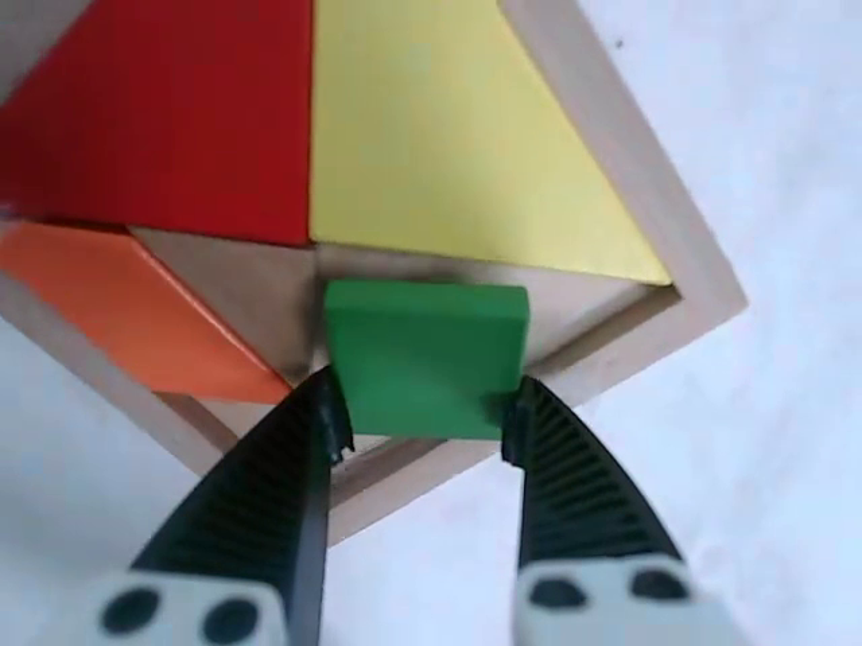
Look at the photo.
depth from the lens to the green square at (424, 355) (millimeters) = 120
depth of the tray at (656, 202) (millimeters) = 116
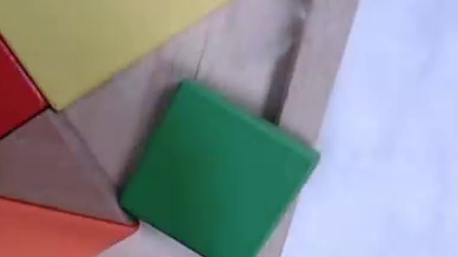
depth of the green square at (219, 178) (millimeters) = 134
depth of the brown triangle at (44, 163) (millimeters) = 134
